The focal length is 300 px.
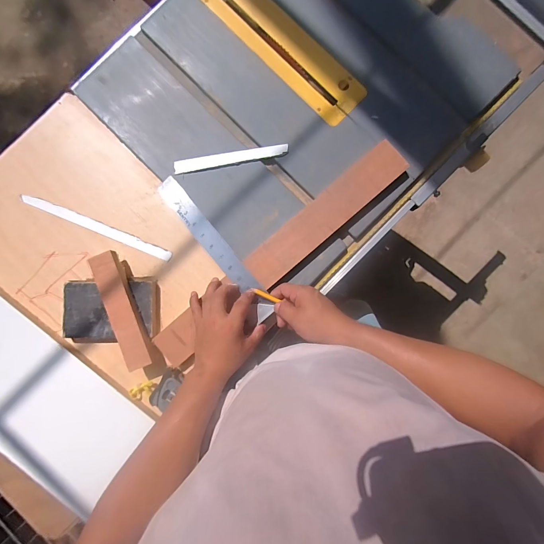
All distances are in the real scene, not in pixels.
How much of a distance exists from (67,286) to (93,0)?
1.748 m

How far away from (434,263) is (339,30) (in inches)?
41.77

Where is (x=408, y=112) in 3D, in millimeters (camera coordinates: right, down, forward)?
(251, -295, 560)

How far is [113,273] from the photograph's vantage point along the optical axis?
50.9 cm

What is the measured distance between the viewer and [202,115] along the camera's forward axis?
56.8cm

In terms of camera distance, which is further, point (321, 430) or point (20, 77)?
point (20, 77)

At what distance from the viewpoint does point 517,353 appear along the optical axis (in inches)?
49.28

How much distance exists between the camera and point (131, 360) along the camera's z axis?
50.9 centimetres

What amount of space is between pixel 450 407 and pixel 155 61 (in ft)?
2.395

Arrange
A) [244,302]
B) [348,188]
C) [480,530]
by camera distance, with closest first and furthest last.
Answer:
[480,530] → [244,302] → [348,188]

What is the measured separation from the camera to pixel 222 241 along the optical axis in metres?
0.536

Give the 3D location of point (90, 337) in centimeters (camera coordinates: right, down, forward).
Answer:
(-31.8, 11.5, 53.3)

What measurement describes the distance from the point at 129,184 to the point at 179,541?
1.735 feet

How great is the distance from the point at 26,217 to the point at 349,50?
0.678 meters

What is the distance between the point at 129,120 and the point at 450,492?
2.181 ft

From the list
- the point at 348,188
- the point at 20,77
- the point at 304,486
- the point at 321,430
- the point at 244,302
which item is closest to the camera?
the point at 304,486

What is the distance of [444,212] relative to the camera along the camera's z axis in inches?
54.77

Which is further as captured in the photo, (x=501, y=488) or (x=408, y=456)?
(x=408, y=456)

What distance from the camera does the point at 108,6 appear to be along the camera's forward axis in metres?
1.507

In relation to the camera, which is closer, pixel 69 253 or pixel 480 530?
pixel 480 530

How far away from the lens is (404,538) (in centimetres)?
17.2

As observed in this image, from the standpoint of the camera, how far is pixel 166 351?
20.94 inches

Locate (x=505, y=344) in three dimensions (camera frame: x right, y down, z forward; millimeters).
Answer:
(965, 299, 1253)
